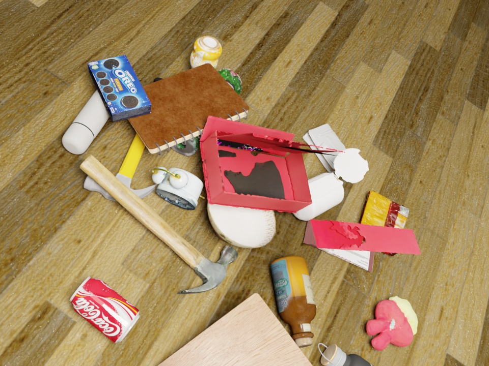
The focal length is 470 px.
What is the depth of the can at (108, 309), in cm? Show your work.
Edge pixels: (78, 287), (130, 329)
True span parallel to the image plane ~ 10.9 cm
Apparent span = sqrt((130 - 78)**2 + (329 - 287)**2) = 67 px
Distance = focal length * true span / apparent span = 470 * 10.9 / 67 = 76.5 cm
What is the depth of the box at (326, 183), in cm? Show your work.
Edge pixels: (295, 217), (362, 157)
True span parallel to the image plane ~ 18.3 cm
Apparent span = sqrt((362 - 295)**2 + (217 - 157)**2) = 90 px
Distance = focal length * true span / apparent span = 470 * 18.3 / 90 = 95.6 cm
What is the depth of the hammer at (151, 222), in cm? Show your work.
Edge pixels: (80, 165), (230, 263)
True span parallel to the image plane ~ 32.7 cm
Apparent span = sqrt((230 - 80)**2 + (263 - 165)**2) = 179 px
Distance = focal length * true span / apparent span = 470 * 32.7 / 179 = 85.9 cm
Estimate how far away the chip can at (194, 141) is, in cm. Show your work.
Edge pixels: (235, 72), (185, 155)
True span parallel to the image plane ~ 20.8 cm
Apparent span = sqrt((235 - 185)**2 + (155 - 72)**2) = 97 px
Distance = focal length * true span / apparent span = 470 * 20.8 / 97 = 100.8 cm
